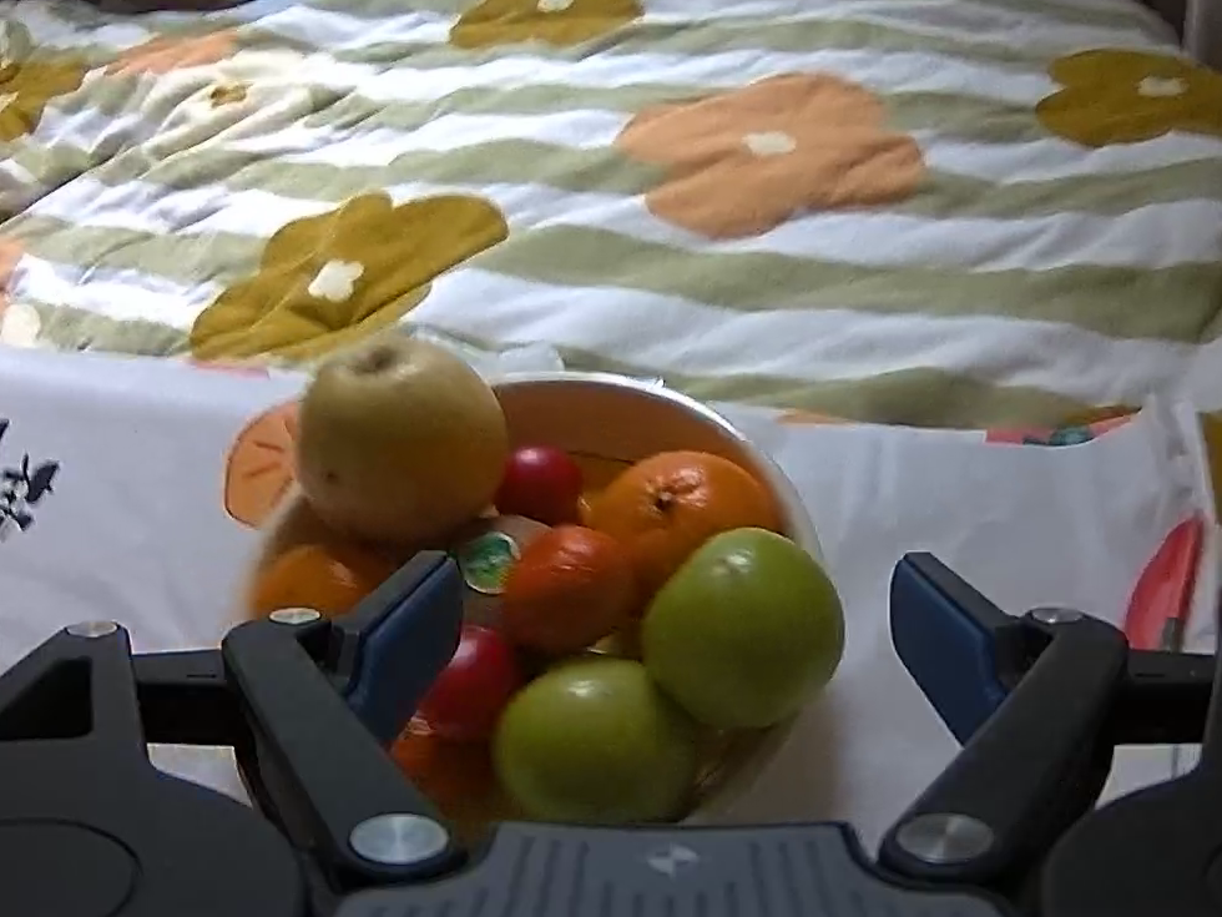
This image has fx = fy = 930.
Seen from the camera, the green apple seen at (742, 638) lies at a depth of 22.8 centimeters.
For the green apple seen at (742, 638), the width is 4.9 centimeters.
